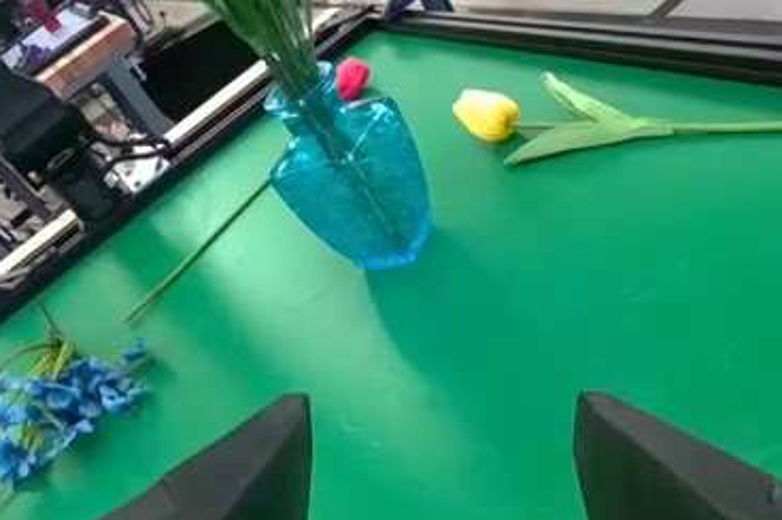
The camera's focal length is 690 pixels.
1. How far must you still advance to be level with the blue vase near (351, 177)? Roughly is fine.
approx. 29 cm
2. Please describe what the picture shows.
A translucent blue vase holding green stems stands on a green surface, surrounded by yellow, red and blue flowers, with two dark gripper fingers at the bottom edge.
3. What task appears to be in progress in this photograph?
Arranging flowers
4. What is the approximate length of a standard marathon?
About 42 kilometres
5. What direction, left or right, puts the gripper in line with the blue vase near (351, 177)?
left
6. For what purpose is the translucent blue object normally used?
Holding and displaying flowers
